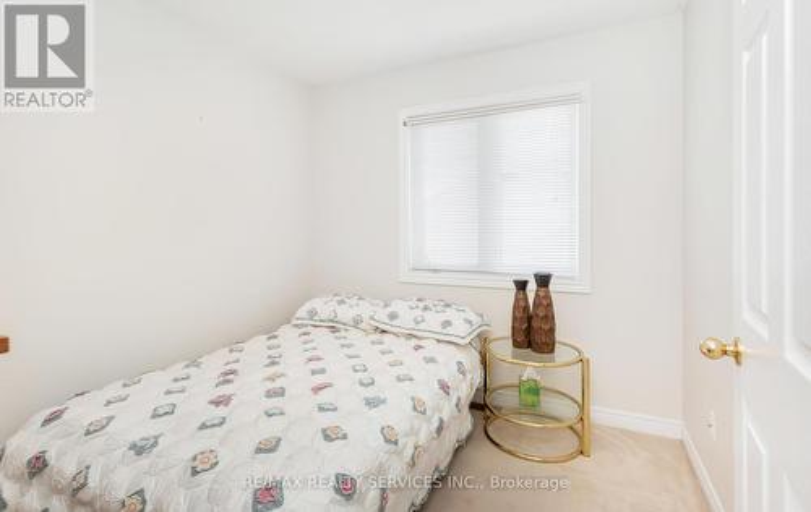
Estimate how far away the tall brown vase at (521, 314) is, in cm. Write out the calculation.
Edges: (520, 279), (520, 349)
Actual span ≈ 39.5 cm
Span in pixels = 349 − 279 = 70 px
Focal length ≈ 380 px
Distance from the camera = focal length × actual span / span in pixels = 380 × 39.5 / 70 = 214.4 cm
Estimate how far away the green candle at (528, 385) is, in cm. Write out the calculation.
Edges: (529, 367), (529, 409)
Actual span ≈ 25.0 cm
Span in pixels = 409 − 367 = 42 px
Distance from the camera = focal length × actual span / span in pixels = 380 × 25.0 / 42 = 226.2 cm
